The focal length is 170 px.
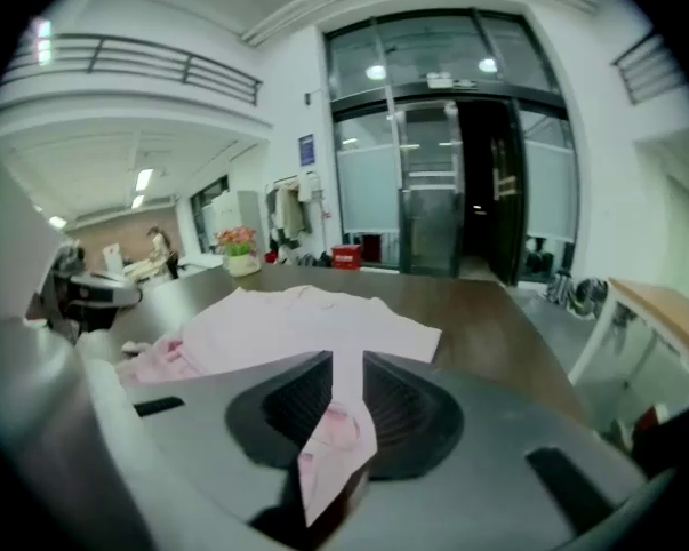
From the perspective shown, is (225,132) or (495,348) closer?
(495,348)

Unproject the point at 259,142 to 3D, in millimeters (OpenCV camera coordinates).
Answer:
(-1431, -2238, 2279)

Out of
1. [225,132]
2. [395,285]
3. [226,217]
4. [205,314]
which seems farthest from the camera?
[226,217]

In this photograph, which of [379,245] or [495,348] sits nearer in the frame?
[495,348]

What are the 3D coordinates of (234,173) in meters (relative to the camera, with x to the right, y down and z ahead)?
(-2.277, -2.104, 2.879)

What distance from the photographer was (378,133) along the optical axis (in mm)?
1960

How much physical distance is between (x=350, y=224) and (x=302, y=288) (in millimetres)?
2375

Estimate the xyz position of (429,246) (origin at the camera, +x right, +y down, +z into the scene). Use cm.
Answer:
(116.6, -39.7, 221.6)

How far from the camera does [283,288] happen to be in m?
0.477

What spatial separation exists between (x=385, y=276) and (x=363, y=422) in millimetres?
428

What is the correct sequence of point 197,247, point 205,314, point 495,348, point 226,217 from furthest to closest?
1. point 197,247
2. point 226,217
3. point 205,314
4. point 495,348

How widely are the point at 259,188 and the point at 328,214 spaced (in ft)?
5.382

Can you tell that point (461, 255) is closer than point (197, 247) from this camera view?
Yes

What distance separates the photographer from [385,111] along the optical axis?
1.792m

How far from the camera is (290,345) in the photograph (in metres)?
0.247

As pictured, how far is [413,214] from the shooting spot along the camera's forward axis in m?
2.156

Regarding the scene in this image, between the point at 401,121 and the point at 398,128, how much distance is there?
119mm

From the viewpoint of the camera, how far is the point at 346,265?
85.33 inches

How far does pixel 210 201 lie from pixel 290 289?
18.947 ft

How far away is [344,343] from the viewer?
9.85 inches

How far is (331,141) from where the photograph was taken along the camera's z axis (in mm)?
2142

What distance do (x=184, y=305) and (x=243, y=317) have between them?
252 millimetres

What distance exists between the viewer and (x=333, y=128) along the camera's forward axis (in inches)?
83.74
